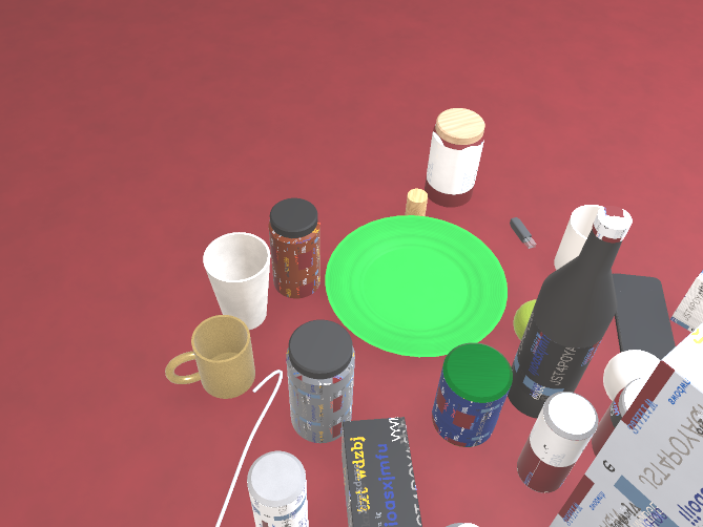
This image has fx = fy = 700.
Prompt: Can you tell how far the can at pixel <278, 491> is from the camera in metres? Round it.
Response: 0.62 metres

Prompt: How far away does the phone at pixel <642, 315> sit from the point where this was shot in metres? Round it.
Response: 0.92 metres

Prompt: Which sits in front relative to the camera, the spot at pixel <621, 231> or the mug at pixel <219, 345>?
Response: The spot at pixel <621, 231>

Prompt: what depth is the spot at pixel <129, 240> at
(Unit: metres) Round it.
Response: 0.99 metres

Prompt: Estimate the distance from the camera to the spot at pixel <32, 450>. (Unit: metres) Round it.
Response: 0.78 metres

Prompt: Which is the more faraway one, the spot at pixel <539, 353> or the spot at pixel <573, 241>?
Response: The spot at pixel <573, 241>

